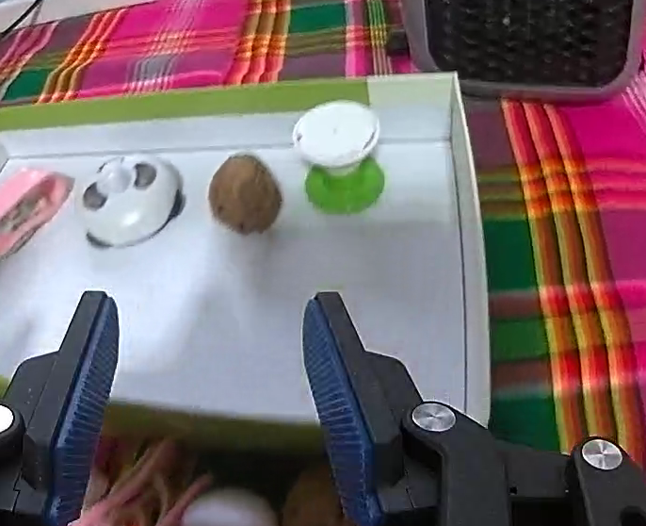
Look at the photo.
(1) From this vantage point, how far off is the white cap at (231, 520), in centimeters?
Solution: Roughly 14.1 cm
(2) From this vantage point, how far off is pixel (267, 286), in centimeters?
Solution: Roughly 21.4 cm
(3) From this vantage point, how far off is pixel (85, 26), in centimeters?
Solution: Roughly 38.1 cm
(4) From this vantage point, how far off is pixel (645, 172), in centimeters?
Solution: Roughly 22.3 cm
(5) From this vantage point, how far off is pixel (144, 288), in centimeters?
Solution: Roughly 21.9 cm
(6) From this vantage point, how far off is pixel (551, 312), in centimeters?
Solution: Roughly 19.2 cm
